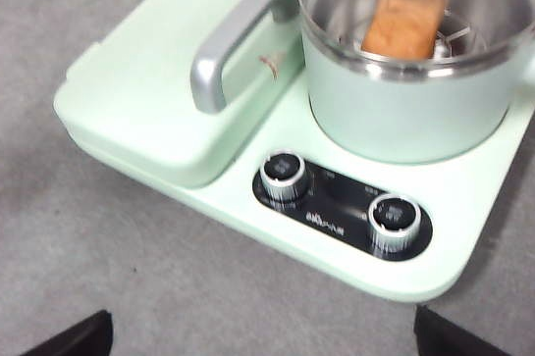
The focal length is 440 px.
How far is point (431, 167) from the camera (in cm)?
31.9
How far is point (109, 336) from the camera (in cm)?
12.3
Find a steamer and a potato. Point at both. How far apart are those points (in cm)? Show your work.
Steamer: pixel (412, 105), depth ≈ 27.4 cm
Potato: pixel (402, 23), depth ≈ 29.0 cm
Gap across the image ≈ 5.8 cm
Depth gap = 29.0 − 27.4 = 1.6 cm
Total distance = √(gap across the image² + depth gap²) = √(5.8² + 1.6²) = 6.0 cm
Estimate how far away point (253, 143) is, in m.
0.355
